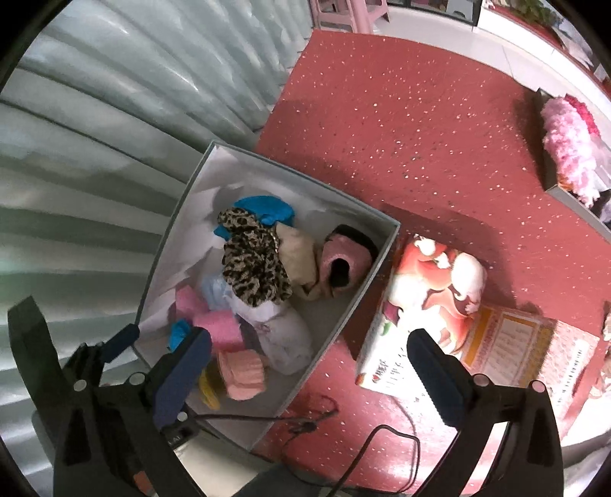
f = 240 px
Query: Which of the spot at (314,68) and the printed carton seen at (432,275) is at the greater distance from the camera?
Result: spot at (314,68)
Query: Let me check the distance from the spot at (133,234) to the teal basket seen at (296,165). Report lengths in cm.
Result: no teal basket in this image
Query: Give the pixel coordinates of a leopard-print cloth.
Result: (252,260)
